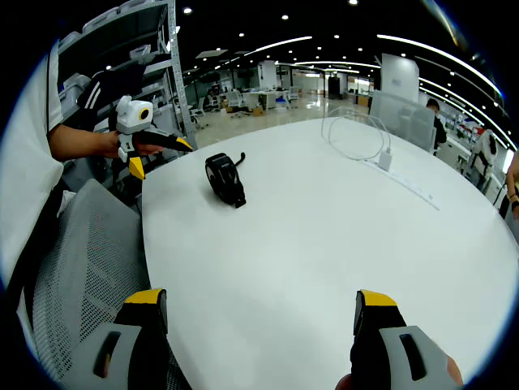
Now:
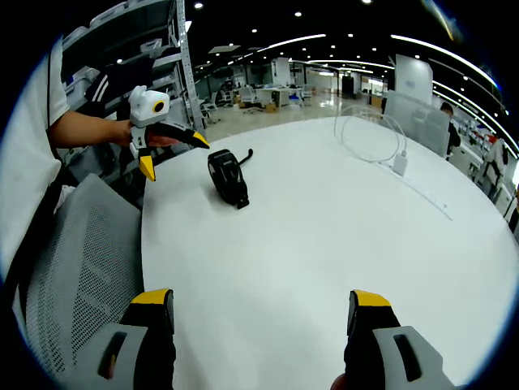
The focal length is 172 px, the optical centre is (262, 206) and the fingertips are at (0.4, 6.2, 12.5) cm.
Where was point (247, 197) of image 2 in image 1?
[244, 197]
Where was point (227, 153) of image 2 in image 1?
[224, 157]
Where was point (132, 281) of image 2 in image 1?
[138, 284]
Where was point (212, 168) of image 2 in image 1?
[209, 171]
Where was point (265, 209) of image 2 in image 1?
[261, 209]
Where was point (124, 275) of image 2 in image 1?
[128, 277]
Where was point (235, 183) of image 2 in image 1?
[232, 184]
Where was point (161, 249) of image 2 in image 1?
[162, 251]
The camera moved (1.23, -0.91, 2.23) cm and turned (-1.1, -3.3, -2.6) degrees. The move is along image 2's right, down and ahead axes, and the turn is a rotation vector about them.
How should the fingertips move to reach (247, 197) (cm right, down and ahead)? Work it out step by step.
In image 1: (244, 197)
Lens distortion: small
Without the rotation = (244, 197) rotated by (1.1, 3.3, 2.6) degrees = (254, 193)
Shift in x = 254 - 247 = 7 px, too small to triangulate
Depth ≈ 30.6 cm
Right of the camera = (x - centre x) × depth / focal length = (247 - 262) × 30.6 / 172 = -2.7 cm
Down from the camera = (y - centre y) × depth / focal length = (197 - 206) × 30.6 / 172 = -1.6 cm
Offset = (right, down, depth) - fingertips = (-2.7, -1.6, 30.6) - (0.4, 6.2, 12.5) = (-3.1, -7.8, 18.1) cm
Between the fingers? no
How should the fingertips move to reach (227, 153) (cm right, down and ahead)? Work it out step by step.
In image 1: (224, 157)
Lens distortion: small
Without the rotation = (224, 157) rotated by (1.1, 3.3, 2.6) degrees = (236, 153)
Shift in x = 236 - 227 = 9 px, too small to triangulate
Depth ≈ 29.4 cm
Right of the camera ≈ -6.2 cm
Down from the camera ≈ -9.4 cm
Offset = (right, down, depth) - fingertips = (-6.2, -9.4, 29.4) - (0.4, 6.2, 12.5) = (-6.6, -15.6, 16.9) cm
Between the fingers? no
